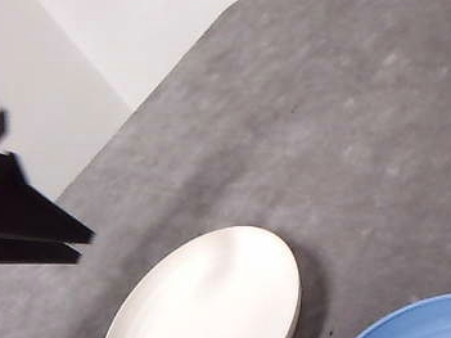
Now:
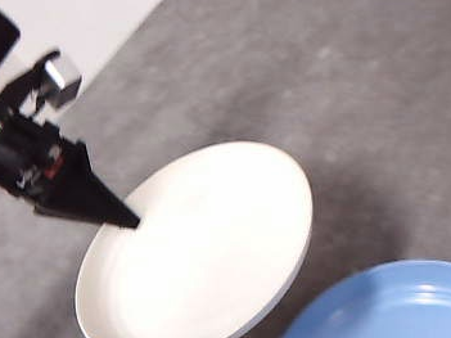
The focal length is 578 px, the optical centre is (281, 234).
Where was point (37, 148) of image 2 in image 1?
moved
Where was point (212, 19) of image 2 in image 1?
[276, 26]
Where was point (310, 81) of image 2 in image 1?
[374, 89]
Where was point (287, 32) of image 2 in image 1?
[352, 38]
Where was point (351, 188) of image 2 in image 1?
[413, 205]
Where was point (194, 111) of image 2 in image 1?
[253, 119]
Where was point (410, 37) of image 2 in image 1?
out of view
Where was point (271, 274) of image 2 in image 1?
moved
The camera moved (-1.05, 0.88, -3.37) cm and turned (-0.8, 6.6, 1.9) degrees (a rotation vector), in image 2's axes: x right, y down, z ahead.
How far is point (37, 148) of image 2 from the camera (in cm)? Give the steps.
Match in image 1: it moved, so can't triangulate
Depth by eye ≈ 40.8 cm
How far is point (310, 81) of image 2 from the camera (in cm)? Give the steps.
Match in image 1: (374, 89)
Lens distortion: small
Without the rotation = (374, 89) rotated by (0.8, -6.6, -1.9) degrees = (302, 80)
Parallax in x = 302 − 310 = -8 px, too small to triangulate
Depth by eye ≈ 64.8 cm
